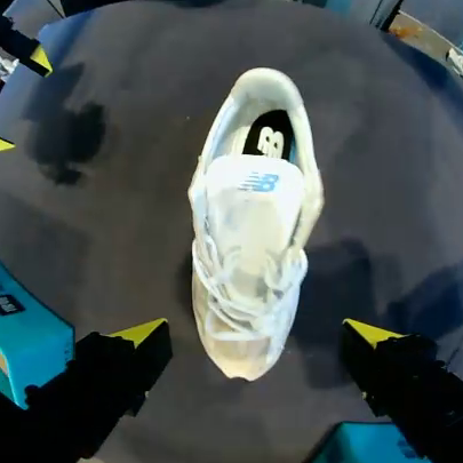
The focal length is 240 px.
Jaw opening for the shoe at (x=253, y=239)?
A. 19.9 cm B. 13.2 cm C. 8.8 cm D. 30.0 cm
C.
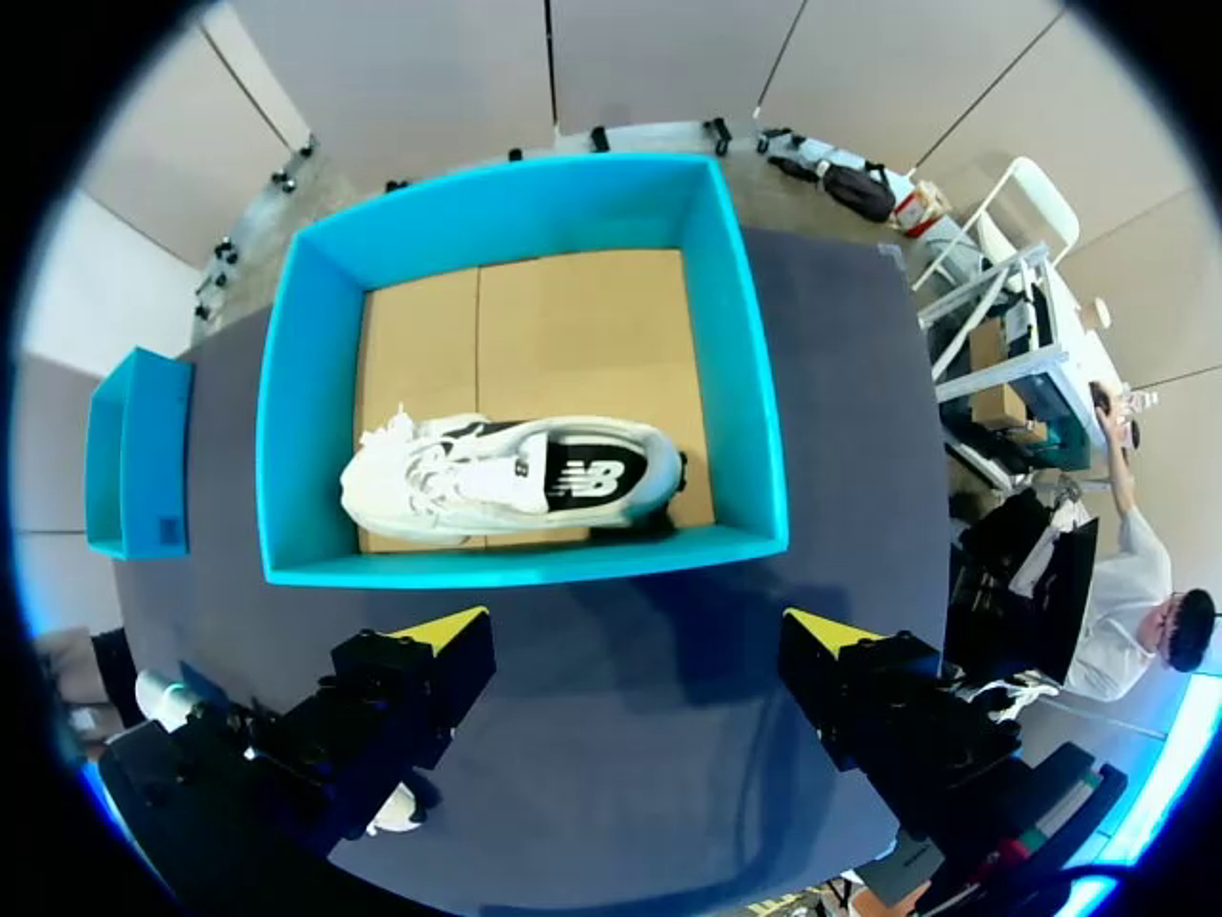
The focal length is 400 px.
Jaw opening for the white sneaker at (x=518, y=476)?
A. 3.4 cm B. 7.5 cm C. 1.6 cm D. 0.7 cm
B.
